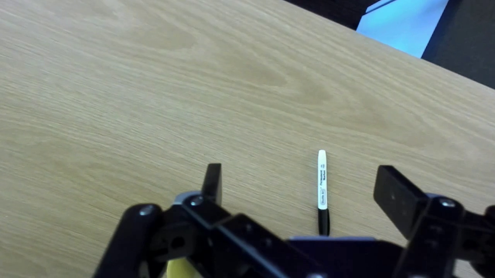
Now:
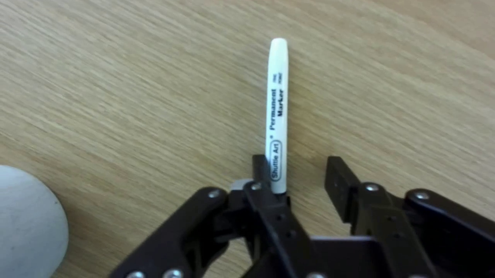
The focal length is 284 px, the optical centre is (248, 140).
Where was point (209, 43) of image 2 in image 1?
[295, 154]
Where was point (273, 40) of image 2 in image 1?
[319, 150]
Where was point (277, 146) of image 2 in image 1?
[323, 191]
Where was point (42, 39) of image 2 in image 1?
[230, 159]
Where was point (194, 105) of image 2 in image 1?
[290, 177]
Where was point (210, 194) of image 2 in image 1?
on the gripper
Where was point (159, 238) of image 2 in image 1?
on the gripper
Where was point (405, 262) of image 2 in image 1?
on the gripper
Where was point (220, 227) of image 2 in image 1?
on the gripper
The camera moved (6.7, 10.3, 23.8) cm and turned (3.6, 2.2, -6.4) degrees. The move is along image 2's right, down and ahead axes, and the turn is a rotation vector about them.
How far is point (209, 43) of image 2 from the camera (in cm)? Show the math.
Match in image 1: (295, 154)
Lens distortion: small
With the camera's turn undone = (295, 154) rotated by (-3.6, -2.2, 6.4) degrees = (281, 176)
Disparity in y = 176 − 43 = 133 px
Pixels from centre = 176 − 140 = 36 px
Depth = (focal length × move down − pixels from centre × move ahead) ÷ disparity = (284 × 10.3 − 36 × 23.8) ÷ 133 = (2925.2 − 856.8) ÷ 133 = 2068.4 ÷ 133 = 15.6 cm
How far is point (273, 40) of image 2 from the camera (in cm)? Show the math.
Match in image 1: (319, 150)
Lens distortion: small
With the camera's turn undone = (319, 150) rotated by (-3.6, -2.2, 6.4) degrees = (305, 175)
Disparity in y = 175 − 40 = 135 px
Pixels from centre = 175 − 140 = 35 px
Depth = (focal length × move down − pixels from centre × move ahead) ÷ disparity = (284 × 10.3 − 35 × 23.8) ÷ 135 = (2925.2 − 833) ÷ 135 = 2092.2 ÷ 135 = 15.5 cm
